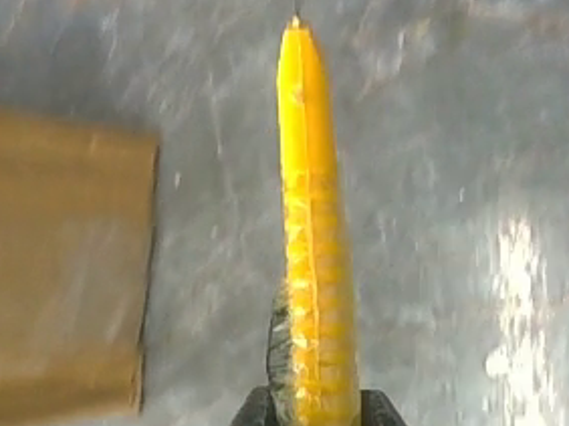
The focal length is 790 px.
If I'm looking through this camera, how far away is the surface at column 186, row 388? Answer in meters.
Answer: 0.298 m
If I'm looking through this camera, how far away is the yellow utility knife at column 317, row 217? Answer in meters.
Answer: 0.126 m
If I'm looking through this camera, how far away is the surface at column 416, row 79? Answer in meters.
Answer: 0.241 m
If I'm looking through this camera, how far away is the surface at column 156, row 150? Answer in meters.
Answer: 0.302 m
If I'm looking through this camera, how far away is the surface at column 469, row 223? Answer in meters.
Answer: 0.231 m
If I'm looking through this camera, how far away is the surface at column 158, row 322? Answer in meters.
Answer: 0.305 m
